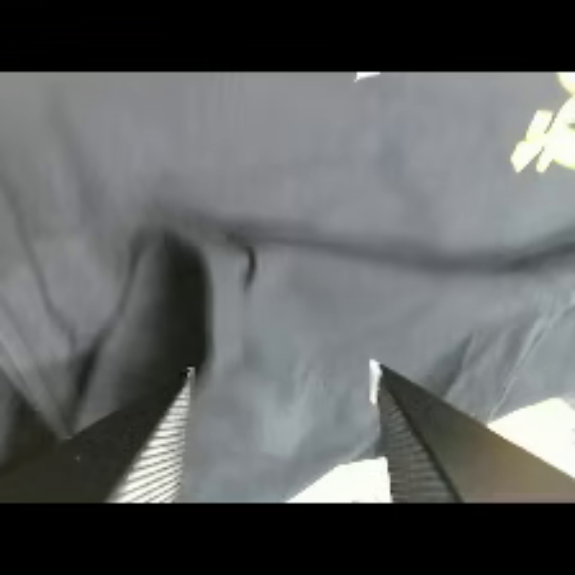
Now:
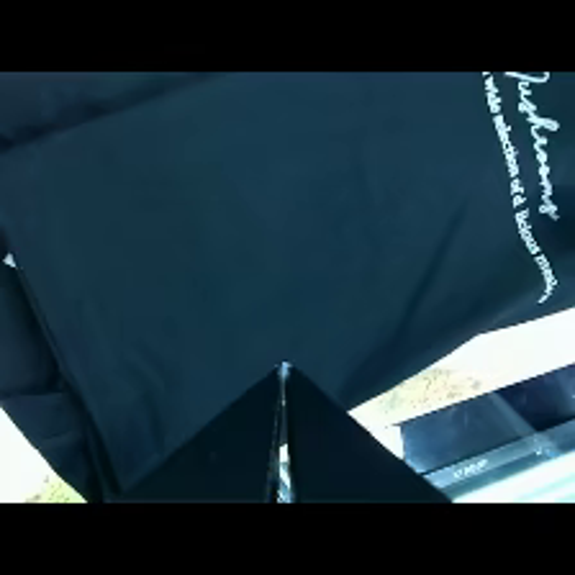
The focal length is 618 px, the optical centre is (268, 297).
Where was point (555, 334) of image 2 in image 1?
out of view
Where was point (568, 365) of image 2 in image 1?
out of view
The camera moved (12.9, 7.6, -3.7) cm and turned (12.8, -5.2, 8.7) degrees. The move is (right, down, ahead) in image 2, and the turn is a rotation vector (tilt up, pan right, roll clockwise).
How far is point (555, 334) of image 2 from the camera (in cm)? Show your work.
Same point in image 1: out of view, so can't triangulate
Depth by eye: about 39.6 cm
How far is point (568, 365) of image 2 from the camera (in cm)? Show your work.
Same point in image 1: out of view, so can't triangulate
Depth by eye: about 40.6 cm
